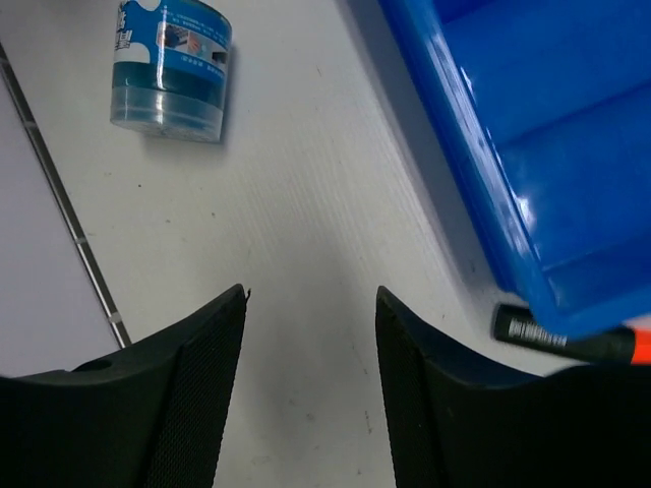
What's the camera's distance to point (14, 349), in millimetres?
Answer: In camera coordinates, point (14, 349) has a depth of 313 millimetres.
Check which of point (155, 168) and point (197, 58) is farther from the camera.
Answer: Of point (155, 168) and point (197, 58), the one farther from the camera is point (155, 168).
Can you tell how far point (412, 460) is from the camera, in millimetres?
Answer: The picture puts point (412, 460) at a depth of 86 millimetres.
